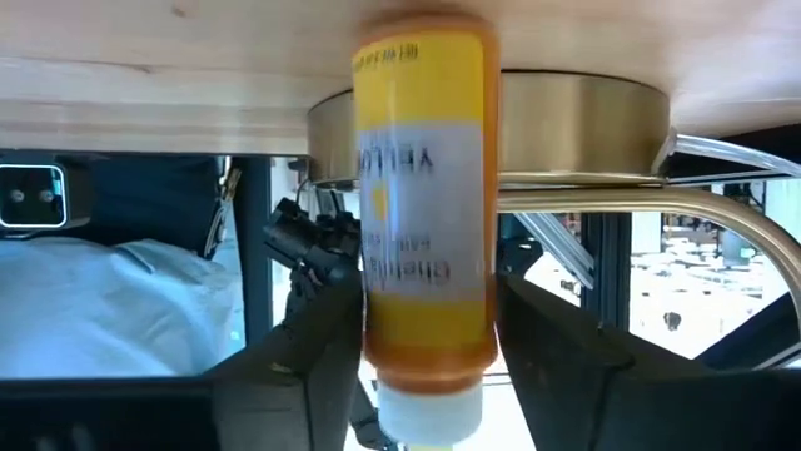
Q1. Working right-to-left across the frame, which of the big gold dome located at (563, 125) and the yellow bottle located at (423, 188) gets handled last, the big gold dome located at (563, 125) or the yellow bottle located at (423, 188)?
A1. the yellow bottle

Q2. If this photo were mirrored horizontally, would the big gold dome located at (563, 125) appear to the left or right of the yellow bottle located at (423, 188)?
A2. left

